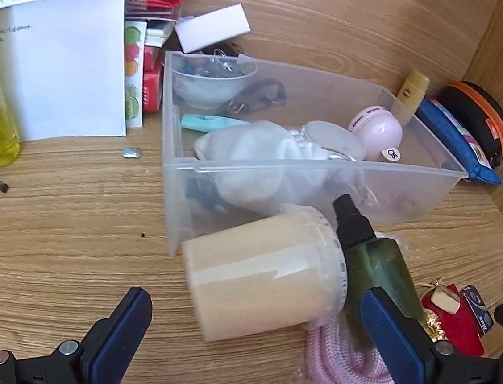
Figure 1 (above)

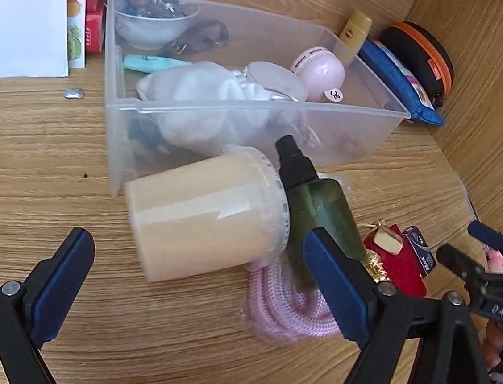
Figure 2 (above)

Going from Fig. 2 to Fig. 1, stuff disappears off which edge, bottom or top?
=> bottom
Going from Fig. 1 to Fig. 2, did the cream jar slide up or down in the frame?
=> up
